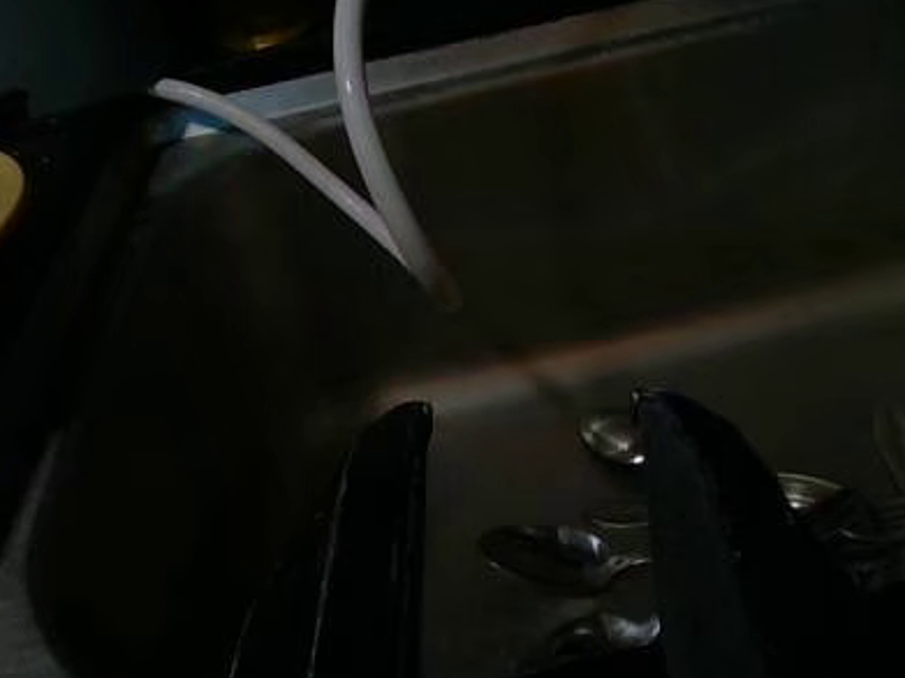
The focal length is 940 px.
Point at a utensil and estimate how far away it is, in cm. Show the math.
Location: (568, 558)
Edges: (484, 532), (616, 576)
Apparent size = √((616 − 484)² + (576 − 532)²) = 139 px
Physical size ≈ 7.0 cm
Depth = focal length × physical size / apparent size = 940 × 7.0 / 139 = 47.3 cm
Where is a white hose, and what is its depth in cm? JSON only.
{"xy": [387, 220], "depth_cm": 34.0}
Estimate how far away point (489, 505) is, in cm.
50.0
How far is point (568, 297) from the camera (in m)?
0.552
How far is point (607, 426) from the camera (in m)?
0.535
